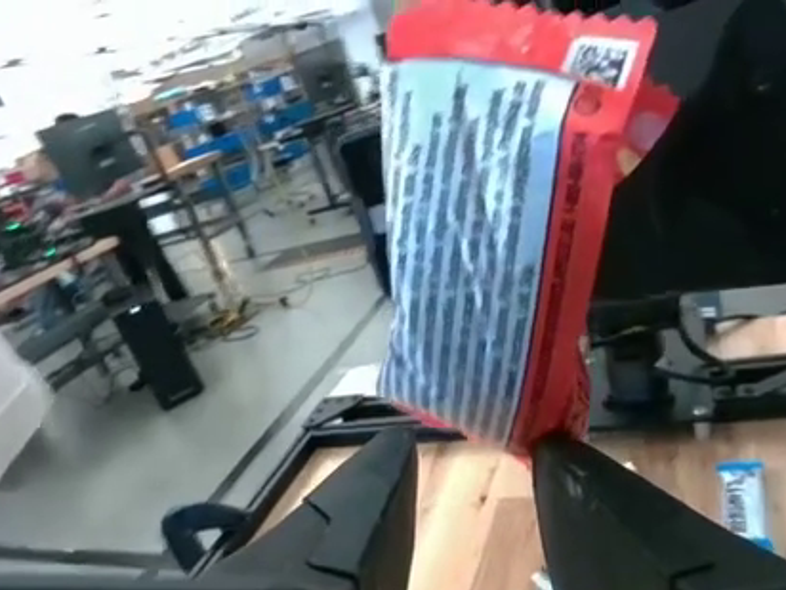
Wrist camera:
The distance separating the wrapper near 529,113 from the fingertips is 6 centimeters.
